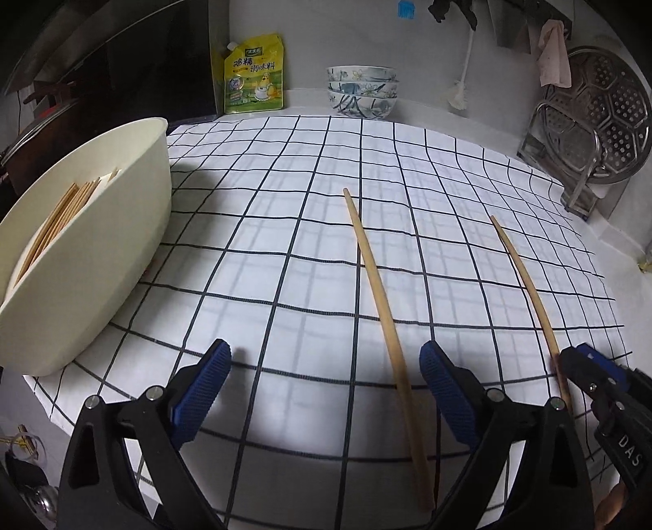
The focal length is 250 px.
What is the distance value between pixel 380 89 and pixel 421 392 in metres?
0.379

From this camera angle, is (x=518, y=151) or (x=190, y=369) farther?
(x=518, y=151)

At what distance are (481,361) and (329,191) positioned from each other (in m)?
0.183

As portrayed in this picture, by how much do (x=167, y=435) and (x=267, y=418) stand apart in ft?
0.199

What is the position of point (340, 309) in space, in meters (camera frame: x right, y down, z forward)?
(0.008, 0.020, 0.142)

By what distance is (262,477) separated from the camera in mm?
80

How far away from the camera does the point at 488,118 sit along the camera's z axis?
0.376 m

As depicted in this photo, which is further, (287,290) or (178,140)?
(178,140)

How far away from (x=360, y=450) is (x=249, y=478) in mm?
53

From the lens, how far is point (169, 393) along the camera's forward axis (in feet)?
0.213

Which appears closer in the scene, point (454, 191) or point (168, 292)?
point (168, 292)

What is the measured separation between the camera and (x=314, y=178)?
0.760ft

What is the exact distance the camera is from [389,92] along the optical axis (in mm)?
299

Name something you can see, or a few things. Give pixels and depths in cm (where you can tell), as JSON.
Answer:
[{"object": "checked cloth", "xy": [285, 228], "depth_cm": 18.2}, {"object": "yellow seasoning pouch", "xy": [253, 73], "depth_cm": 36.3}, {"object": "perforated steamer plate", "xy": [595, 118]}, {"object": "cream tub", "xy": [82, 261]}]

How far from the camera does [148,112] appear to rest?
1.200 feet

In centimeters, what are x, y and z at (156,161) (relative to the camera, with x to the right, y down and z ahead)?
(-11.4, -7.5, 12.7)

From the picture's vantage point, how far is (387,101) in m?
0.310

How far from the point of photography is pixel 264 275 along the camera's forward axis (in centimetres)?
15.5
